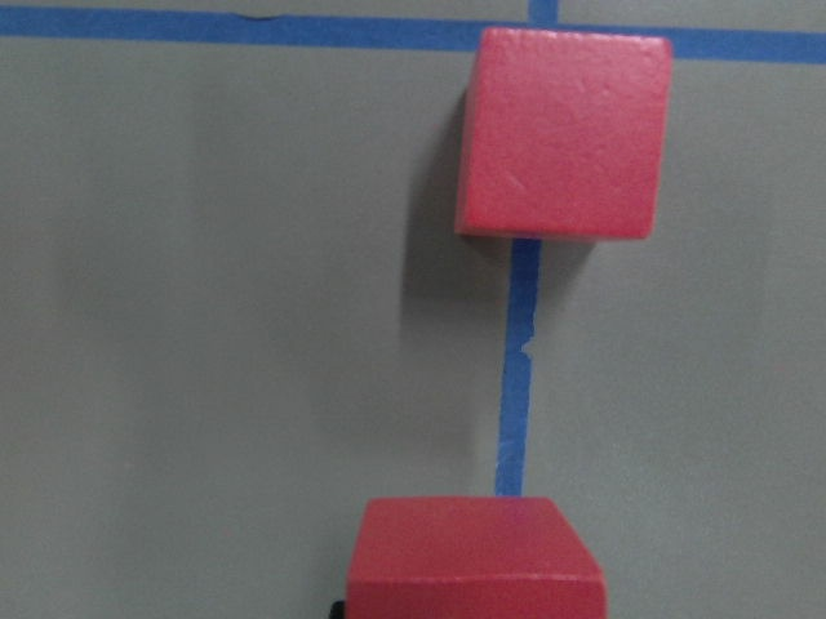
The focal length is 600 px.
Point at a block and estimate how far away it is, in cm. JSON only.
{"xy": [563, 136], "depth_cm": 15.7}
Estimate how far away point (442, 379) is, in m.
0.211
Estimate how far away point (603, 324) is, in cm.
20.7
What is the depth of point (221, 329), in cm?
21.4
